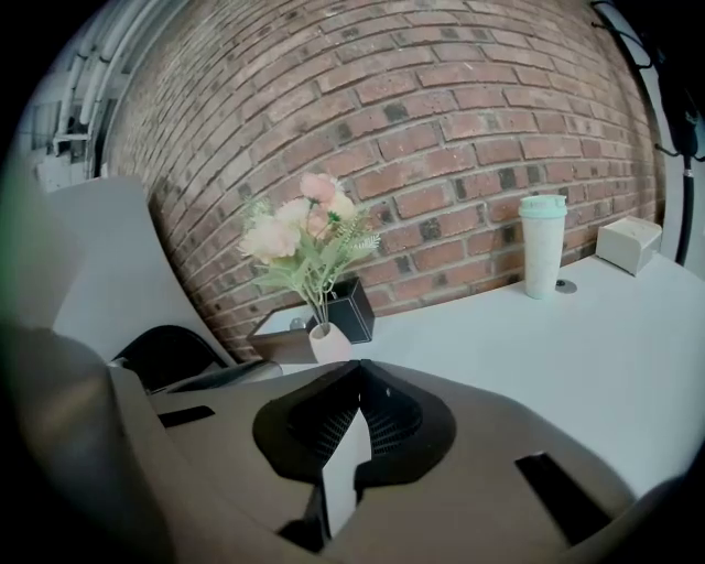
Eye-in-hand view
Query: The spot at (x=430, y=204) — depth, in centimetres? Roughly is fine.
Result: 29
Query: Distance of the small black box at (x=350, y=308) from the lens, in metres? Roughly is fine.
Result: 0.31
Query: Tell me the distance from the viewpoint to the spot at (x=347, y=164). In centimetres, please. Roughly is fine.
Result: 28
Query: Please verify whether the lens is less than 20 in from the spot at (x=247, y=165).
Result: Yep.
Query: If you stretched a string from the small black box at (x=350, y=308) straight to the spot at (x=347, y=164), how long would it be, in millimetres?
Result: 277
